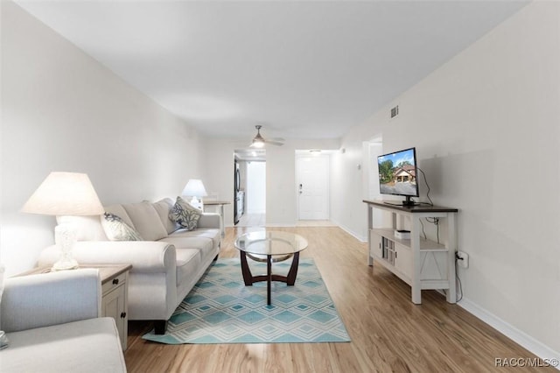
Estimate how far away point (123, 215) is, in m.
2.512
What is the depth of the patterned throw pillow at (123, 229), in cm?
211.5
